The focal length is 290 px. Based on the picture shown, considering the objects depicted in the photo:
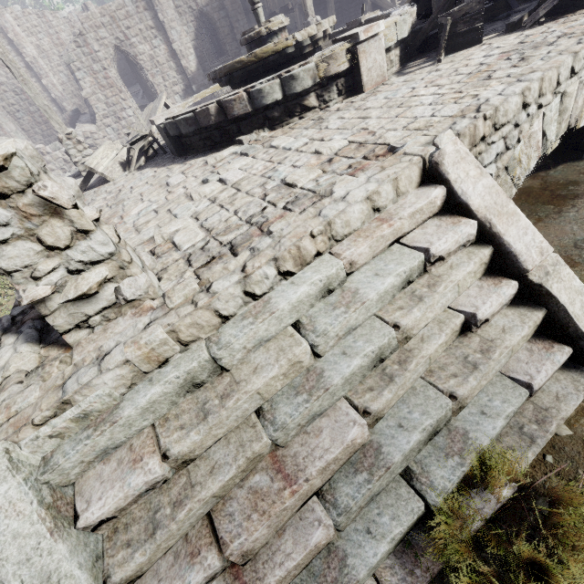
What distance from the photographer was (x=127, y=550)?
5.29 ft

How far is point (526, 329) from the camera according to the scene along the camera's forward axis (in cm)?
222

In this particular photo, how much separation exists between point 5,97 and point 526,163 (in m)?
37.8

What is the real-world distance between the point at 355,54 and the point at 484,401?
528 cm

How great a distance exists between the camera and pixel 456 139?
237 centimetres

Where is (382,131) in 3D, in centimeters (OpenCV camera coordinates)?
(104, -183, 334)

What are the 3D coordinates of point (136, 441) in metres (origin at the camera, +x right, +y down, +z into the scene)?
(-0.98, 0.94, 1.84)

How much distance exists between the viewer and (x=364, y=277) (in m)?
2.22

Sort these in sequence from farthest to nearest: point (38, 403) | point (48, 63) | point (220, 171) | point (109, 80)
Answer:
point (48, 63) > point (109, 80) > point (220, 171) > point (38, 403)

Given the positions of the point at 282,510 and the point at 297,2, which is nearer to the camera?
the point at 282,510

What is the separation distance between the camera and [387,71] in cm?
531

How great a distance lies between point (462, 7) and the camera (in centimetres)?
454

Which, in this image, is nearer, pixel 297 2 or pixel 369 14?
pixel 369 14

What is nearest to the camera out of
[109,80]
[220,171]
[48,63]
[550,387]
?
[550,387]

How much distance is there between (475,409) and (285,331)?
154cm

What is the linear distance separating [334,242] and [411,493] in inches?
70.8

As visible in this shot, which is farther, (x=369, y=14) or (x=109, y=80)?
(x=109, y=80)

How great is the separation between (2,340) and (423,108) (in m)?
4.87

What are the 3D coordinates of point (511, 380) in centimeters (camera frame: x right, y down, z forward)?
(168, 68, 224)

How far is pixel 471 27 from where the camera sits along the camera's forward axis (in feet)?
15.3

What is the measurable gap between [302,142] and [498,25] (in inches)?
186

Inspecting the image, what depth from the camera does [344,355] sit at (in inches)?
80.5

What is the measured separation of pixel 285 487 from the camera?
1.78m
